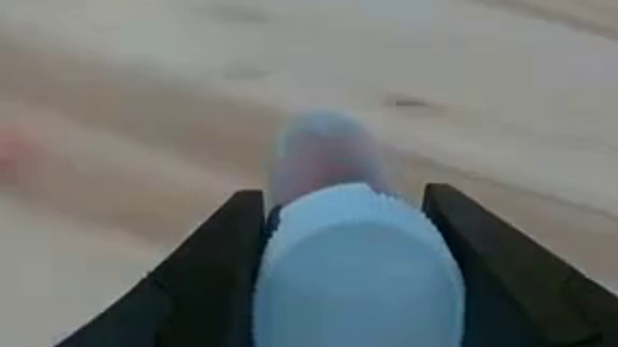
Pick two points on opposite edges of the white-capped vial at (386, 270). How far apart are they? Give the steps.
Real span ≈ 2.2 cm
Opposite edges: (264, 251), (462, 282)
Span in pixels = sqrt((462 - 264)^2 + (282 - 251)^2) = 200 px
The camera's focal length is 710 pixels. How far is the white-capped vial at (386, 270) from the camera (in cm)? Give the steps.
Depth = focal length * real span / span in pixels = 710 * 2.2 / 200 = 7.8 cm
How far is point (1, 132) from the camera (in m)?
0.336
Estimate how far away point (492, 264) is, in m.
0.077
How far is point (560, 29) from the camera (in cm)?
30.9
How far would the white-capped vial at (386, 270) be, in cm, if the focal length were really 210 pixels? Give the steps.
Depth = focal length * real span / span in pixels = 210 * 2.2 / 200 = 2.3 cm
